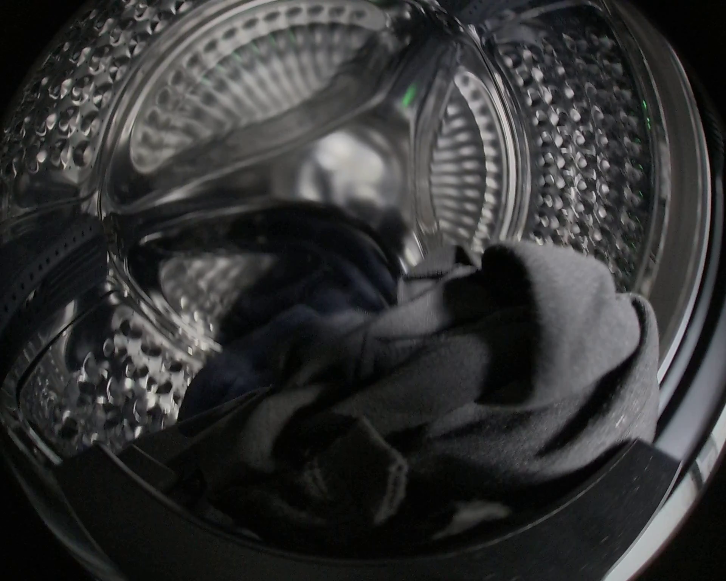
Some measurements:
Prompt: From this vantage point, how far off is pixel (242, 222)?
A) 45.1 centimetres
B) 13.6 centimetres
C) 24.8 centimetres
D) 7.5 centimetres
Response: B

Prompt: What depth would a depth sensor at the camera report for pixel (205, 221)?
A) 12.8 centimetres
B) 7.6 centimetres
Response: A

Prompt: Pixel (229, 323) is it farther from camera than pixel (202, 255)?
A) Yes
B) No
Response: A

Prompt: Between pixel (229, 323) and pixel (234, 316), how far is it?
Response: 1.2 centimetres

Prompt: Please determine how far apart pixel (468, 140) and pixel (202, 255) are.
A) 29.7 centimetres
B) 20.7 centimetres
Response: A

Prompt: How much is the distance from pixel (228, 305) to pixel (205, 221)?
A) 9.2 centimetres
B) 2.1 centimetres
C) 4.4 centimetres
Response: A

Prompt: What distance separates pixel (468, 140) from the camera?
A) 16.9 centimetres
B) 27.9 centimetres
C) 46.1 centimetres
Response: A

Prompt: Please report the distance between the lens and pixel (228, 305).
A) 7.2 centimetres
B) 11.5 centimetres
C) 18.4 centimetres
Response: C

